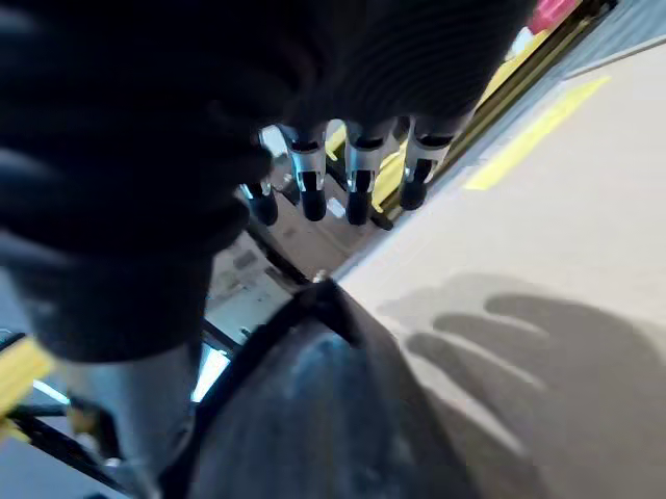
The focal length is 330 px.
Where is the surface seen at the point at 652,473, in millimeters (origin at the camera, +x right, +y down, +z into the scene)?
(100, 62, 95)

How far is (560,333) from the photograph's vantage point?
157 mm

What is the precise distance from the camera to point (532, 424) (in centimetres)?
13.4

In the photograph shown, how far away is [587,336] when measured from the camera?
0.482 ft

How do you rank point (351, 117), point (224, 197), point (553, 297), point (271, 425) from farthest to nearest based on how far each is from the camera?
point (553, 297) > point (271, 425) > point (351, 117) > point (224, 197)

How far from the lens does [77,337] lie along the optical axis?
0.062m

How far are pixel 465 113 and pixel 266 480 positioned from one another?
14.7 centimetres

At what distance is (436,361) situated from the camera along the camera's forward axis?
0.200m

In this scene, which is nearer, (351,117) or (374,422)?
(351,117)

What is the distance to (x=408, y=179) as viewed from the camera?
0.505ft

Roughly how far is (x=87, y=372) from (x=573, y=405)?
0.164 meters

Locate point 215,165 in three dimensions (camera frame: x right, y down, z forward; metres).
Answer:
(-0.018, -0.018, 0.060)

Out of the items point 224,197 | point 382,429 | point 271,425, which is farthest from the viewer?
point 271,425

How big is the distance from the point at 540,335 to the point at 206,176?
0.578 feet

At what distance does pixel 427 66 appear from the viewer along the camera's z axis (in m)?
0.075

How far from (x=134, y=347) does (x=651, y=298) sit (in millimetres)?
193

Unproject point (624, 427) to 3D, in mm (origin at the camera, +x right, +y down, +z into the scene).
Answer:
(106, 55, 111)

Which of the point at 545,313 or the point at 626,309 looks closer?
the point at 626,309

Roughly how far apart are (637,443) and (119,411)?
157 millimetres

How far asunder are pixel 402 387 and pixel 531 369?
61 mm

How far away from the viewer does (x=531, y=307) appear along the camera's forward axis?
0.182 meters

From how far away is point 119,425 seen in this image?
8.8cm

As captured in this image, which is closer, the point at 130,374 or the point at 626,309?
the point at 130,374
